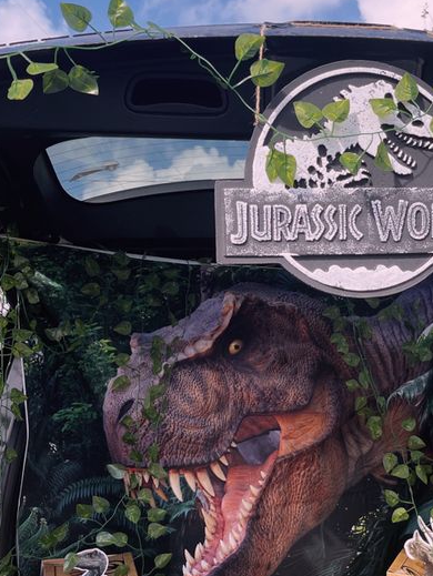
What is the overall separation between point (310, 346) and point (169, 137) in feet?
3.40

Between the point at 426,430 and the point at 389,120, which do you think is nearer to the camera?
the point at 389,120

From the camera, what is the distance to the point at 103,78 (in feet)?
5.93

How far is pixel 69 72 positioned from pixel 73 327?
3.53 ft

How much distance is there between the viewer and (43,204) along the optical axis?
2.57 m

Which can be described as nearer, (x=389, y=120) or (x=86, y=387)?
(x=389, y=120)

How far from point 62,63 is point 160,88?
267 mm

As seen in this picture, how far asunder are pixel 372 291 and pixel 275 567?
1.32 metres

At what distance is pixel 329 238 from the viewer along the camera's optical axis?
1.71m

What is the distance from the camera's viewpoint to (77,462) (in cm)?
258

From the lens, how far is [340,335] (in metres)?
2.58

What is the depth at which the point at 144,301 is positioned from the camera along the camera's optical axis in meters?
2.68

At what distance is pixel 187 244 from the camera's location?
8.98 feet

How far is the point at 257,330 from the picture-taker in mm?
2610

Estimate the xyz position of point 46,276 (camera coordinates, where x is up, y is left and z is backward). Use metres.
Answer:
(0.04, 0.57, -2.60)

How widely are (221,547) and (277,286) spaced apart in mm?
930

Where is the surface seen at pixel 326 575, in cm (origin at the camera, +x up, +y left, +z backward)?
(-102, -39, -260)

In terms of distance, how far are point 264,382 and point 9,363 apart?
0.85 meters

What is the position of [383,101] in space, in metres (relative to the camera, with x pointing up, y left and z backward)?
(0.41, -0.37, -1.65)

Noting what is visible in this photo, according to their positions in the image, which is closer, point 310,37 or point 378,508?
point 310,37

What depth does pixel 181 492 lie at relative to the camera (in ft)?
8.60
